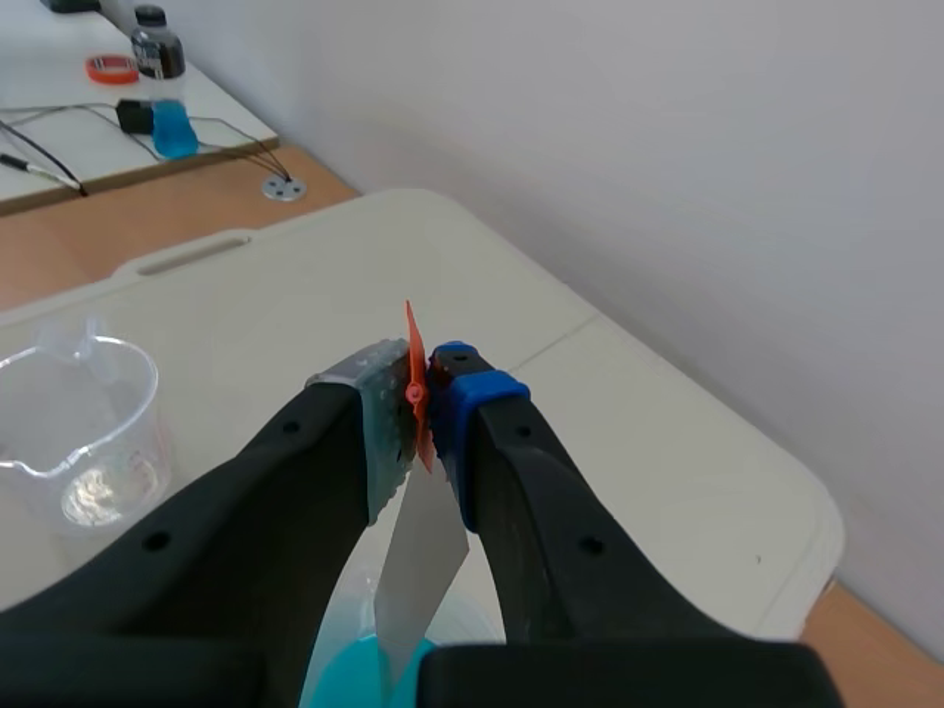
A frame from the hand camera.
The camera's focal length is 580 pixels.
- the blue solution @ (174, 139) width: 6.5cm.
